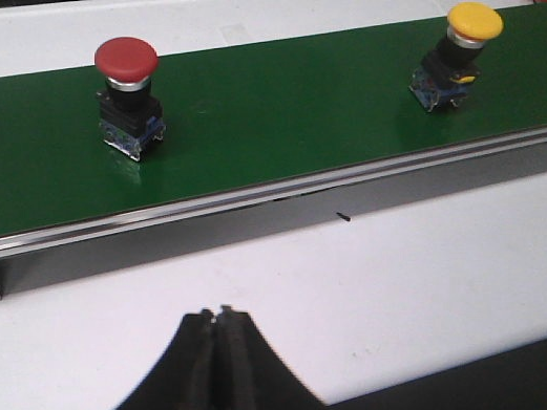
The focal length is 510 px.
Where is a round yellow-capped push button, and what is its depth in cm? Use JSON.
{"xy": [477, 21], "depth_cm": 36.2}
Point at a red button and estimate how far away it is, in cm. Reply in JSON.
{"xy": [124, 58], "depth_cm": 30.9}
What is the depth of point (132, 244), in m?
0.405
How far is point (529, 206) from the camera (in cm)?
45.7
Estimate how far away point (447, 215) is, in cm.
44.4
